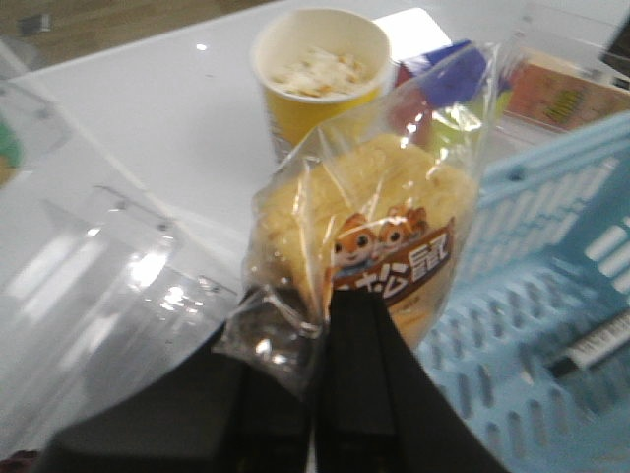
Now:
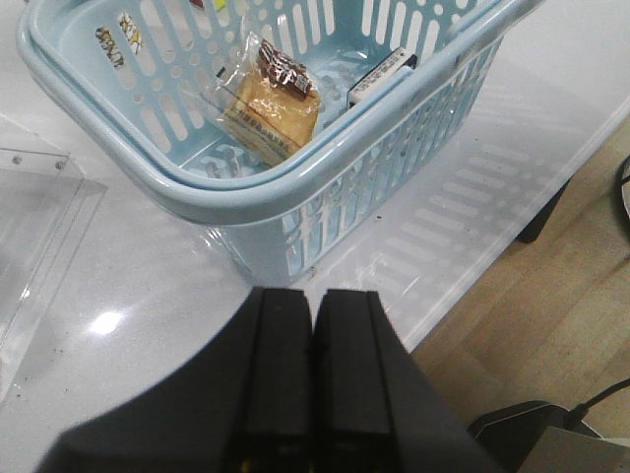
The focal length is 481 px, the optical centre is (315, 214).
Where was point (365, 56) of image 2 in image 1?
[578, 273]
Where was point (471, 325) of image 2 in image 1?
out of view
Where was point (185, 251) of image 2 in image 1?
hidden
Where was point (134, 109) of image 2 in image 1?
hidden
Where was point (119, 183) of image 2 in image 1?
hidden
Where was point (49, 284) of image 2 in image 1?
hidden
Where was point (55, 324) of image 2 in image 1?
out of view
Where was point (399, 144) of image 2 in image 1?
out of view
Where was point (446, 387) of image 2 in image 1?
out of view
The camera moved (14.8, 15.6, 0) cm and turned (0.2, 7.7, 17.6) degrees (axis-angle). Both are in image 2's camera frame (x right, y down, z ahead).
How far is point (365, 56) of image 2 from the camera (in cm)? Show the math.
Match in image 1: (578, 273)
Lens distortion: small
Without the rotation = (578, 273) rotated by (-0.2, -7.7, -17.6) degrees = (505, 203)
Shift in y = 203 - 56 = 147 px
Pixels from centre = 203 - 214 = -11 px
Depth = (focal length * move down - pixels from centre * move ahead) / shift = (481 * 15.6 - (-11) * 0) / 147 = (7503.6 - 0) / 147 = 7503.6 / 147 = 51.0 cm
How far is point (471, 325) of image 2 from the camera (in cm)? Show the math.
Match in image 1: out of view, so can't triangulate
Depth ≈ 114.4 cm
